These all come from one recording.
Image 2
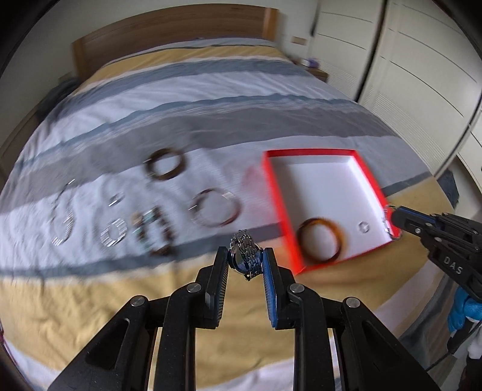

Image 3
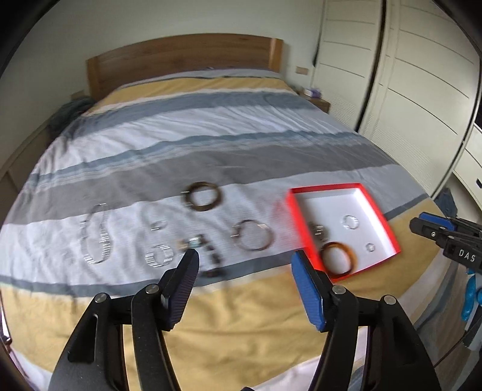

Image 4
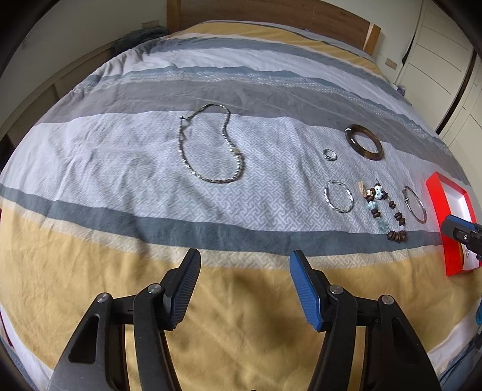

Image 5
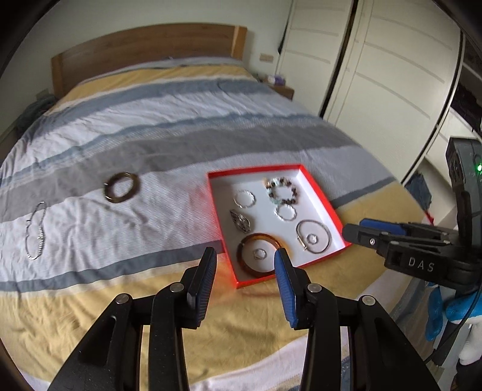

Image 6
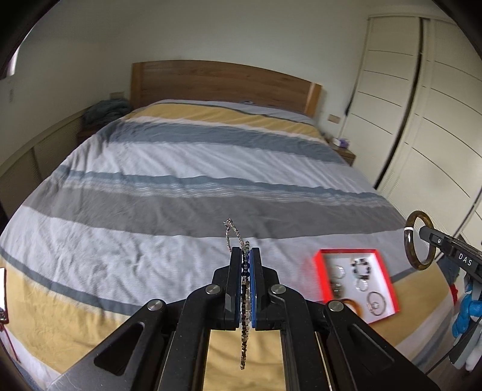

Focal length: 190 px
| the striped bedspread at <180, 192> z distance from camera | 54.1 cm |
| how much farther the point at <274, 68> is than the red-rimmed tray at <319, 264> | 101.7 cm |
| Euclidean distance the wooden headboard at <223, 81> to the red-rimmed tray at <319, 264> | 166.4 cm |
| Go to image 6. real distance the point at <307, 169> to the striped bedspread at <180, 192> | 59.5 cm |
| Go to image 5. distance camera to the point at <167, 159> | 38.6 cm |
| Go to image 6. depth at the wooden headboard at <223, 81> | 140.8 cm |
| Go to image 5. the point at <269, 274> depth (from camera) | 25.9 cm |
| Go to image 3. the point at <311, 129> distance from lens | 72.5 cm |
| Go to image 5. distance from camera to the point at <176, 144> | 43.7 cm |
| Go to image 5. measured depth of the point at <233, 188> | 36.5 cm |
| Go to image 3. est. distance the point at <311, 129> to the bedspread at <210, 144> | 45.8 cm |
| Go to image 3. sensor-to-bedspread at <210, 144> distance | 53.9 cm |
